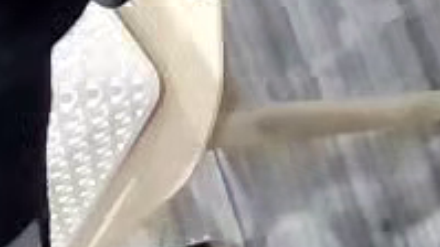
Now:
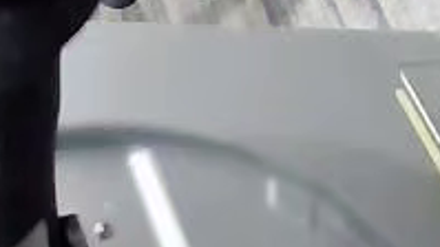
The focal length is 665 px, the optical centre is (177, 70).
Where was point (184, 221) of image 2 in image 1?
out of view
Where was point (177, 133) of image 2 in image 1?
out of view
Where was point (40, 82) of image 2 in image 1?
on the gripper
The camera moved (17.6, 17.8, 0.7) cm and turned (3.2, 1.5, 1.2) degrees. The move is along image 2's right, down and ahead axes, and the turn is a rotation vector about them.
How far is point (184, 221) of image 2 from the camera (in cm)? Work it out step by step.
In image 1: out of view, so can't triangulate
Depth by eye ≈ 27.3 cm
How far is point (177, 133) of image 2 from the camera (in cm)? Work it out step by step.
In image 1: out of view, so can't triangulate
Depth by eye ≈ 29.4 cm
